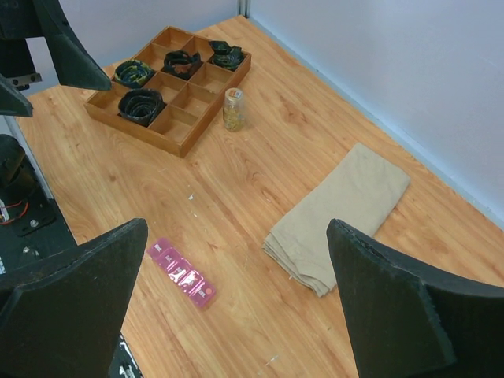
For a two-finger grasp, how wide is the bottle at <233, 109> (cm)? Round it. 5 cm.
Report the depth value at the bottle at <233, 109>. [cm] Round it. 67 cm.
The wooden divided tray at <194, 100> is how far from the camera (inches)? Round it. 30 in.
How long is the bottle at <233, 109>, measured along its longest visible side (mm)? 100 mm.
